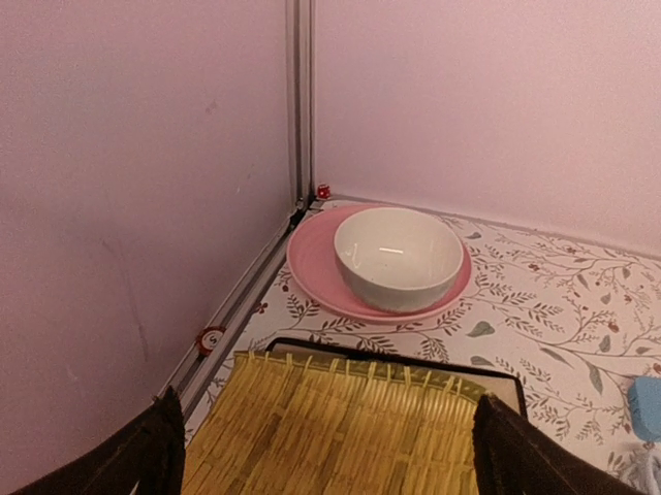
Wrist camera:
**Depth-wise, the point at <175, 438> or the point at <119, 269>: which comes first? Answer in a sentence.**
That's the point at <175, 438>.

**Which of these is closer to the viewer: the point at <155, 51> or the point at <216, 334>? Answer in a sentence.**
That's the point at <155, 51>.

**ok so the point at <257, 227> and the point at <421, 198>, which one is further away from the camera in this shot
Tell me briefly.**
The point at <421, 198>, I'd say.

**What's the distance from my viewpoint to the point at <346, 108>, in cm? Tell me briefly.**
Around 47.6 centimetres.

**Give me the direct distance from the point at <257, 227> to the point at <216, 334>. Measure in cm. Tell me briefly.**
Around 15.2 centimetres.

